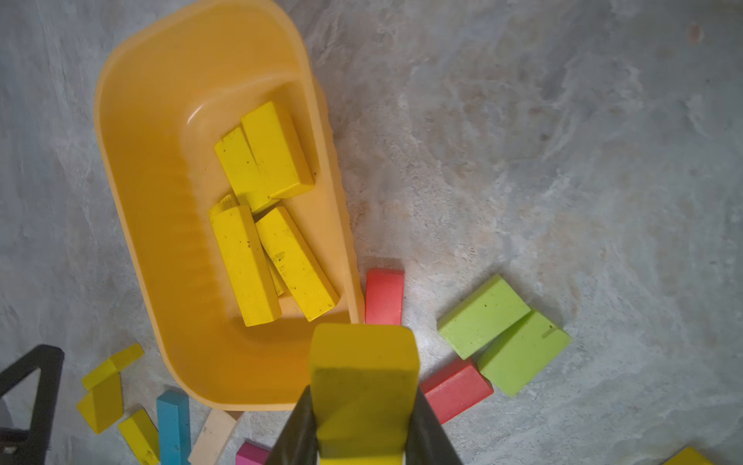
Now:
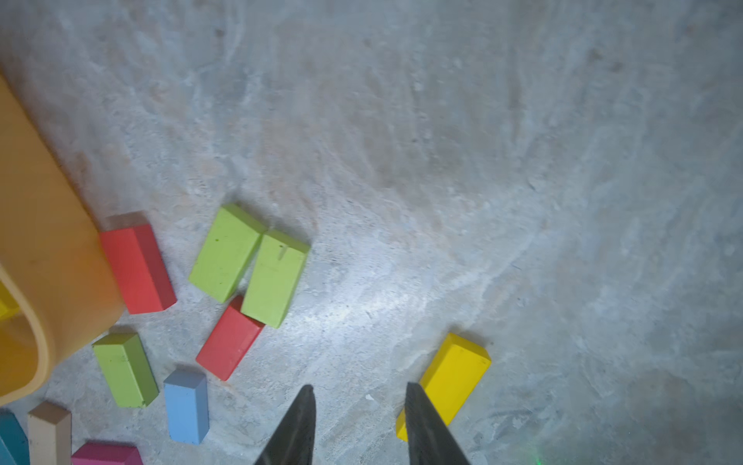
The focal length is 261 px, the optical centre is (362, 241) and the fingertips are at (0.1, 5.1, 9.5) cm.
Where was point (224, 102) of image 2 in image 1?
[524, 190]
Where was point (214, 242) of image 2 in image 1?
[482, 306]
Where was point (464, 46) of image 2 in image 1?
out of view
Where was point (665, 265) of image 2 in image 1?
out of view
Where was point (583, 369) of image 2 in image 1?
out of view
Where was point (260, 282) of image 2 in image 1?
[513, 352]
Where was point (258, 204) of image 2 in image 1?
[522, 279]
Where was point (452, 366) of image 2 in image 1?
out of view
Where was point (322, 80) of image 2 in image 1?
[632, 193]
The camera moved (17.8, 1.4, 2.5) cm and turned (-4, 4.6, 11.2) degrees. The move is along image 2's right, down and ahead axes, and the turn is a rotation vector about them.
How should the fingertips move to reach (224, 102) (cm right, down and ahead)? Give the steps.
Match in image 1: (524, 190)
Lens distortion: small
Without the rotation = (524, 190) rotated by (4, -4.6, -11.2) degrees = (485, 146)
Disparity in x = 485 - 224 = 261 px
Pixels from centre = 485 - 362 = 123 px
Depth = (focal length * move right - pixels from centre * move ahead) / disparity = (261 * 17.8 - 123 * 2.5) / 261 = (4645.8 - 307.5) / 261 = 4338.3 / 261 = 16.6 cm
Right of the camera: about -8.8 cm
Down from the camera: about -8.3 cm
Offset = (right, down, depth) - fingertips = (-8.8, -8.3, 16.6) - (0.1, 5.1, 9.5) = (-8.9, -13.4, 7.1) cm
Is that point where the fingertips would close? no
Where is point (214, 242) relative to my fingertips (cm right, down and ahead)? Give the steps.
Match in image 1: (482, 306)
Lens distortion: small
Without the rotation = (482, 306) rotated by (4, -4.6, -11.2) degrees = (464, 264)
Disparity in x = 464 - 214 = 250 px
Pixels from centre = 464 - 362 = 102 px
Depth = (focal length * move right - pixels from centre * move ahead) / disparity = (261 * 17.8 - 102 * 2.5) / 250 = (4645.8 - 255) / 250 = 4390.8 / 250 = 17.6 cm
Right of the camera = (x - centre x) * depth / focal length = (214 - 362) * 17.6 / 261 = -10.0 cm
Down from the camera = (y - centre y) * depth / focal length = (242 - 241) * 17.6 / 261 = 0.1 cm
Offset = (right, down, depth) - fingertips = (-10.0, 0.1, 17.6) - (0.1, 5.1, 9.5) = (-10.1, -5.0, 8.1) cm
Is that point where the fingertips would close? no
